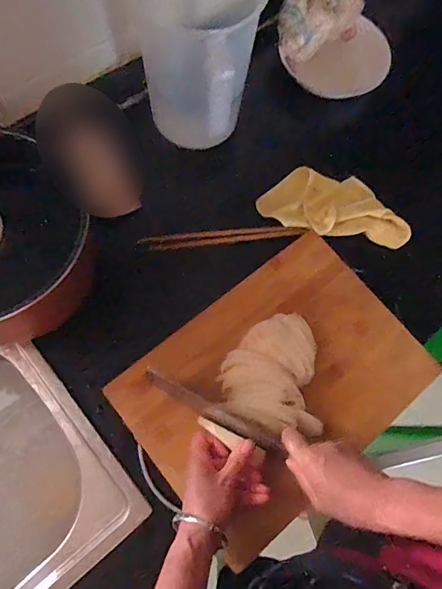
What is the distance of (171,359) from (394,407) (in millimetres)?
290

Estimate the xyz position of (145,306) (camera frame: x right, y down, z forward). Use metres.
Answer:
(-0.105, 0.016, 0.575)

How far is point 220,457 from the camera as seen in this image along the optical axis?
472mm

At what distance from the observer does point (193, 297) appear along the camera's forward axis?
58.9 centimetres

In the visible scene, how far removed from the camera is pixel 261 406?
485mm

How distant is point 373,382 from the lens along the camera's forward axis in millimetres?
534

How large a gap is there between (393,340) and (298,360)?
14.8 centimetres

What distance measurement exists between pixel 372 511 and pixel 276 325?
0.728 ft

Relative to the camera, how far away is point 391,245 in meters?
0.60

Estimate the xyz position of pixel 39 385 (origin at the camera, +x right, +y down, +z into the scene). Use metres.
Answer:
(-0.233, 0.118, 0.532)

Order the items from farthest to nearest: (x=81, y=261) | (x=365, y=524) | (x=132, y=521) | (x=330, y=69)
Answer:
1. (x=330, y=69)
2. (x=81, y=261)
3. (x=132, y=521)
4. (x=365, y=524)

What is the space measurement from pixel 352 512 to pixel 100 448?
0.951 ft

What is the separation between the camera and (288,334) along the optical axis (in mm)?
507

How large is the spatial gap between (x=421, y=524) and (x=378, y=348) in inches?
9.39

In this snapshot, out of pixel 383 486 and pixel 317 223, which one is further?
pixel 317 223

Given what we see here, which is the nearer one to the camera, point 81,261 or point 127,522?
point 127,522

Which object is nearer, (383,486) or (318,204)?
(383,486)

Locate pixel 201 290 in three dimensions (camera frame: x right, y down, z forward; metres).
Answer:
(-0.028, -0.005, 0.591)

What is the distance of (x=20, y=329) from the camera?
522 millimetres

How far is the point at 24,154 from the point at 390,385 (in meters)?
0.55

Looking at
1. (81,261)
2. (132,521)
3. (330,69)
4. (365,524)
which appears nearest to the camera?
(365,524)

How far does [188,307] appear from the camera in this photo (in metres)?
0.59

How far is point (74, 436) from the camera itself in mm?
511
